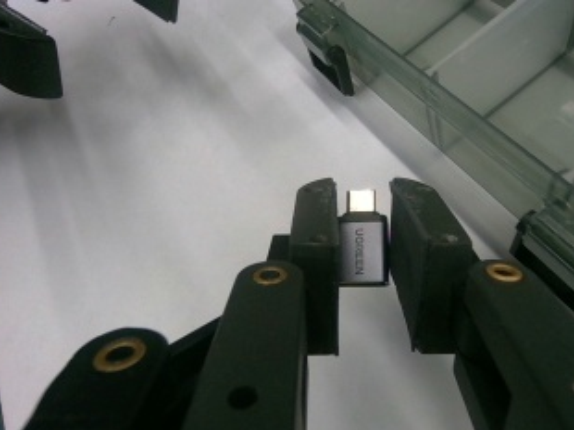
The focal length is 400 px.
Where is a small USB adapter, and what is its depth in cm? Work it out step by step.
Pixel: (363, 223)
Opposite edges: (362, 191), (365, 284)
Size in the image = sqrt((365 - 362)^2 + (284 - 191)^2) = 93 px
Actual size: about 2.4 cm
Depth = focal length * actual size / size in the image = 400 * 2.4 / 93 = 10.3 cm
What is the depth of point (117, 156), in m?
0.21
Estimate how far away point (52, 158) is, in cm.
22.4
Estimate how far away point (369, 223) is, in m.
0.10
